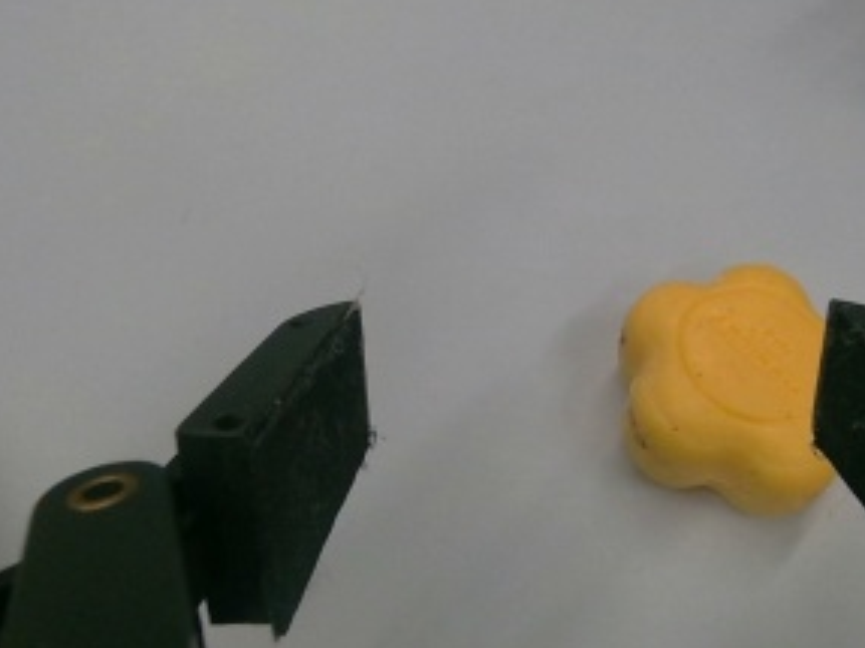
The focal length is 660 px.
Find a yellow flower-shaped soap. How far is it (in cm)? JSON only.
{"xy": [721, 339], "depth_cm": 15.8}
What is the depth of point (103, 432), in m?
0.181
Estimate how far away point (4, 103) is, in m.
0.257
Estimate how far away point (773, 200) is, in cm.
23.2
